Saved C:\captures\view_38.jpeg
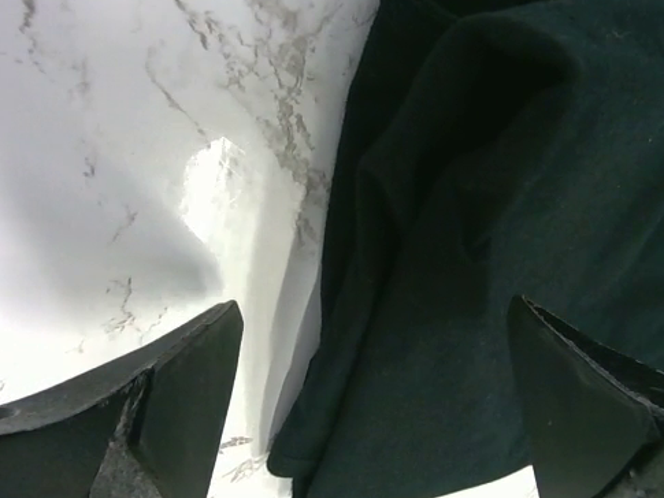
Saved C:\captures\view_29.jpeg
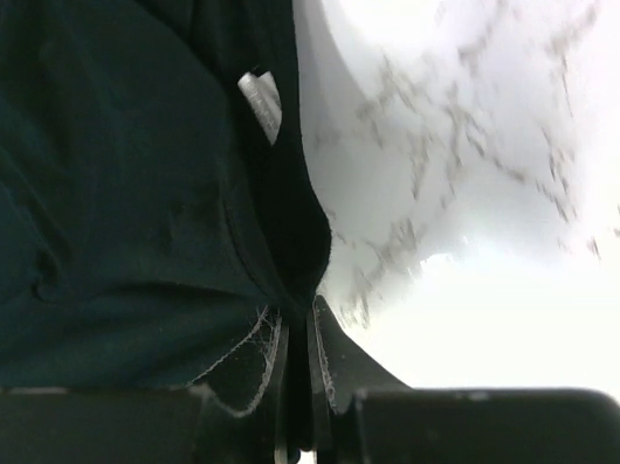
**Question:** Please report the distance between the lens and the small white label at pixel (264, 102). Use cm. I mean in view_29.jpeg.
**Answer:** Around 19.3 centimeters.

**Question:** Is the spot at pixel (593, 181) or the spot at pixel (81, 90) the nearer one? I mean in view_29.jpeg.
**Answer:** The spot at pixel (593, 181).

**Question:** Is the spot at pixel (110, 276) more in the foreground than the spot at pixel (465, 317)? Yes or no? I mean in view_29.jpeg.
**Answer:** No.

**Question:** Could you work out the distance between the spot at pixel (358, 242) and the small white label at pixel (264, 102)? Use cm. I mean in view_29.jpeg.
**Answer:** Around 7.2 centimeters.

